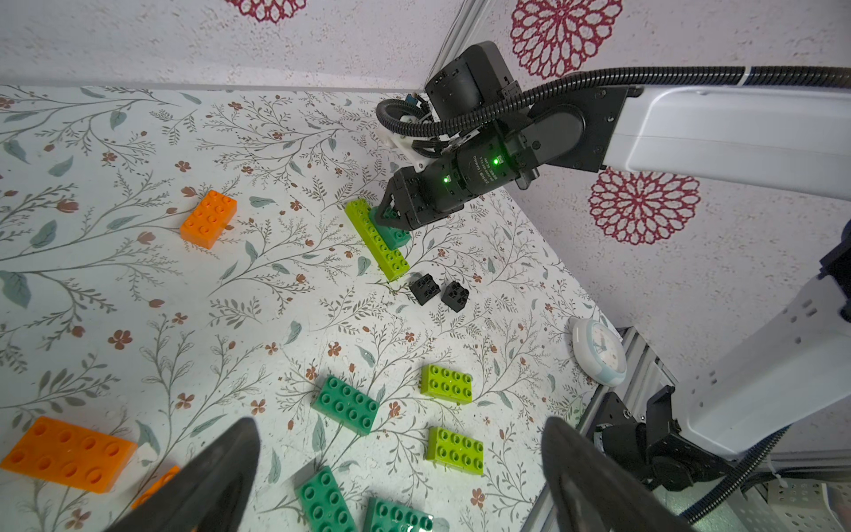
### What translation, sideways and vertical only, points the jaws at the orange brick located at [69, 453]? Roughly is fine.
0.24 metres left, 0.12 metres down

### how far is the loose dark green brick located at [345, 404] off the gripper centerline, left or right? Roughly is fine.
0.06 metres left

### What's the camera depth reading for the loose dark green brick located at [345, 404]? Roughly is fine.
0.31 metres

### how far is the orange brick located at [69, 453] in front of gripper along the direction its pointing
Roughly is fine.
0.07 metres

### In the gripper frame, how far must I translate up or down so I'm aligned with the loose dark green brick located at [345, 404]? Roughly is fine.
0.17 metres down

